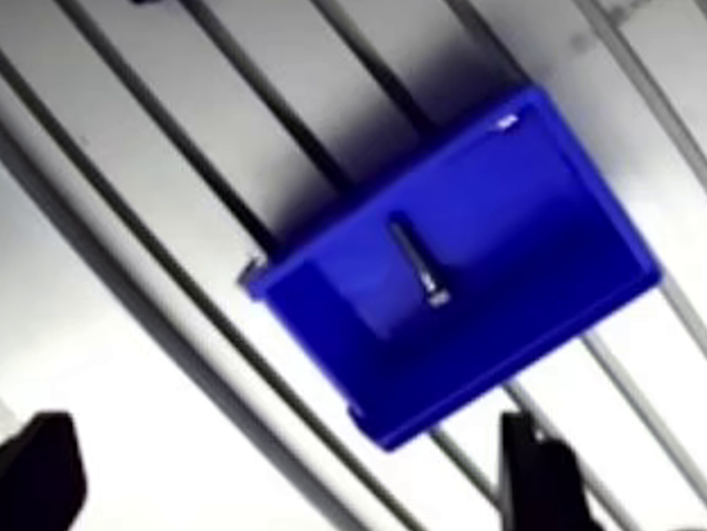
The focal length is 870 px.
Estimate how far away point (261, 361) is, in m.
0.472
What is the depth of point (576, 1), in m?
0.398
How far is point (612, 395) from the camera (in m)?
0.470
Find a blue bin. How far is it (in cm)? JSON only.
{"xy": [476, 257], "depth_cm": 43.9}
